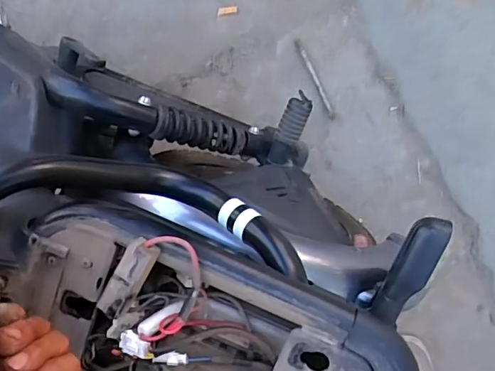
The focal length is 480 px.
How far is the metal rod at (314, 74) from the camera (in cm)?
84.8
